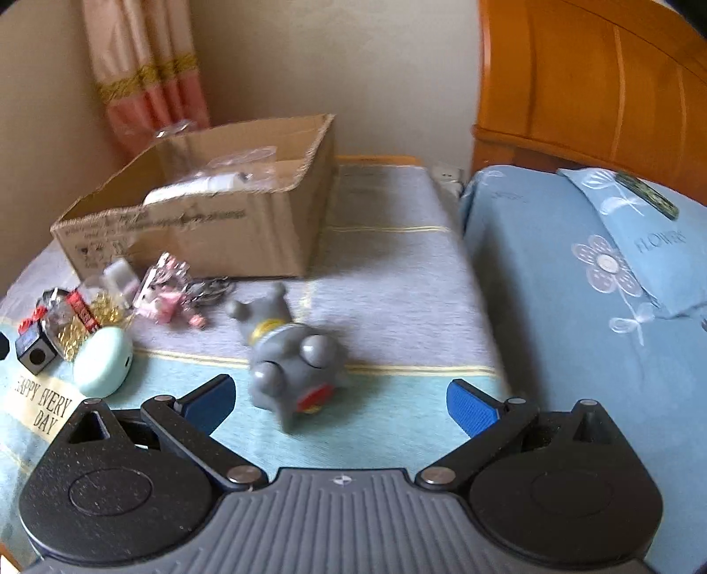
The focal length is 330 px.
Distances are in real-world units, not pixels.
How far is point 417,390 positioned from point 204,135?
16.75 inches

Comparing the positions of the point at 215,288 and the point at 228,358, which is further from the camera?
the point at 215,288

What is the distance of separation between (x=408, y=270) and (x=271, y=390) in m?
0.15

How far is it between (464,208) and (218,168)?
24.18 inches

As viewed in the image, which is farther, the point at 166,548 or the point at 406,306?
the point at 406,306

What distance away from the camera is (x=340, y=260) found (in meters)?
0.27

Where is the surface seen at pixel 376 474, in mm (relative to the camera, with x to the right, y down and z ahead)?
(7, 34, 58)

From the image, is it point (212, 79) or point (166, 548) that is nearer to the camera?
point (166, 548)

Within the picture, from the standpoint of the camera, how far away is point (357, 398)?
7.20 inches

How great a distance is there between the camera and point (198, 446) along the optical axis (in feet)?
0.21

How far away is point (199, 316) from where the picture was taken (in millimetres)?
224

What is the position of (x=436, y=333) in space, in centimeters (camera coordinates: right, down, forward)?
(6.4, 2.0, 21.2)

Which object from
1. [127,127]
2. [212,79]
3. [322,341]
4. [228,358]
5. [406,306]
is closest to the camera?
[322,341]

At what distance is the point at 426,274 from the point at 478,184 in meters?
0.53

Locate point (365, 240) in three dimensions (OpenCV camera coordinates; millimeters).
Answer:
(22, -55, 290)

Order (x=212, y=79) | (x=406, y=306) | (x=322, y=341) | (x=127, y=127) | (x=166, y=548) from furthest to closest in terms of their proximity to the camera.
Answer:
(x=212, y=79), (x=127, y=127), (x=406, y=306), (x=322, y=341), (x=166, y=548)

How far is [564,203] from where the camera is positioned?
1.738 feet

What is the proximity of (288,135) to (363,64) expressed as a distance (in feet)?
1.76

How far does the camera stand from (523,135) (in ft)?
1.94

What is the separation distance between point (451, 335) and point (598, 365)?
9.77 inches

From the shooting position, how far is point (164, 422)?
0.07m

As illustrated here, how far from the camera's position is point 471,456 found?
6.2 cm

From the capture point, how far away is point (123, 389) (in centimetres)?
18.9
